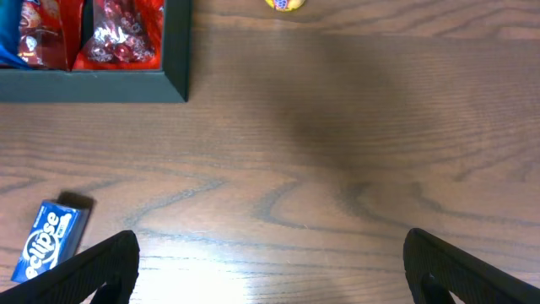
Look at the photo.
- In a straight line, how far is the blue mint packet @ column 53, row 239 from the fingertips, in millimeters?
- 265 mm.
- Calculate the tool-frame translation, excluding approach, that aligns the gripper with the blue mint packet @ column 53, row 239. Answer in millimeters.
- Left: 204 mm; down: 112 mm.
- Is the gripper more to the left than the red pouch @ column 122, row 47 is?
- No.
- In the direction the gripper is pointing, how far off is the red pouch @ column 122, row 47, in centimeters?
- 22.1 cm.
